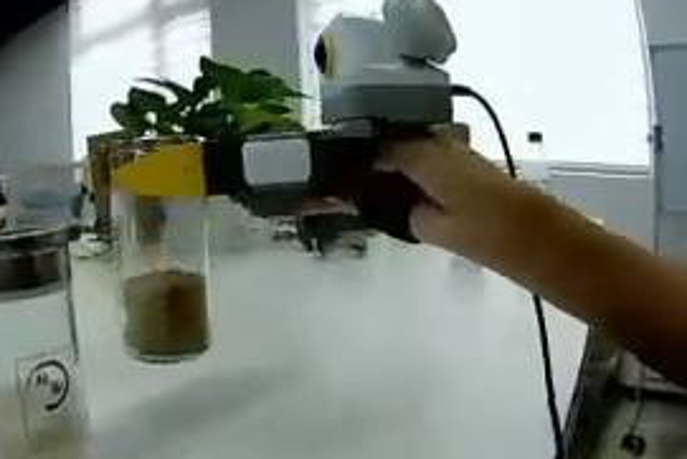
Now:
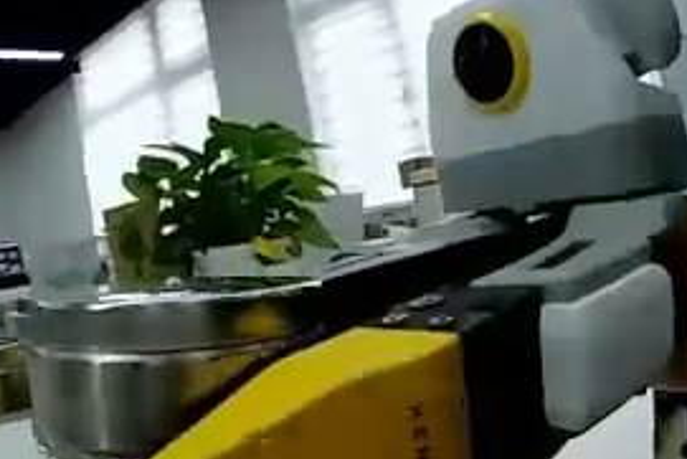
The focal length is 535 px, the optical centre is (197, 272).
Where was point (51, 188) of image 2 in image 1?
[36, 111]
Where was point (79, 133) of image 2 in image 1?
[70, 58]
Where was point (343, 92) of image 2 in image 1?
hidden
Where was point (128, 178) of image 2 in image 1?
[116, 108]
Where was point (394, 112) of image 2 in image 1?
hidden
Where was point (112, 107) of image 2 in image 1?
[105, 36]
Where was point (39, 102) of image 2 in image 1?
[32, 25]
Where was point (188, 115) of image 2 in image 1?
[180, 52]
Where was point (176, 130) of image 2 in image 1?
[167, 66]
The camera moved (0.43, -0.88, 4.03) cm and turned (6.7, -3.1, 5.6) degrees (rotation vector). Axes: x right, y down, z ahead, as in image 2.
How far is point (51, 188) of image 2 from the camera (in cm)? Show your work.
In image 1: (36, 111)
Lens distortion: too large to triangulate
Depth ≈ 497.1 cm
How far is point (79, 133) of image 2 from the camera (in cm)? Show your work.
In image 1: (70, 58)
Lens distortion: too large to triangulate
Depth ≈ 445.1 cm
